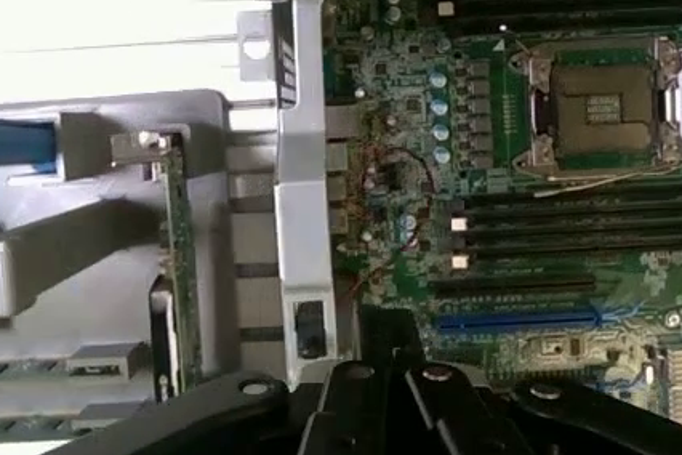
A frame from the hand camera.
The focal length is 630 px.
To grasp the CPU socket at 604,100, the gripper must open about 7.9 centimetres.
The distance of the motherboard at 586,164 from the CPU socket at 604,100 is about 3.7 centimetres.
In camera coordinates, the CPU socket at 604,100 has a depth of 34.6 centimetres.
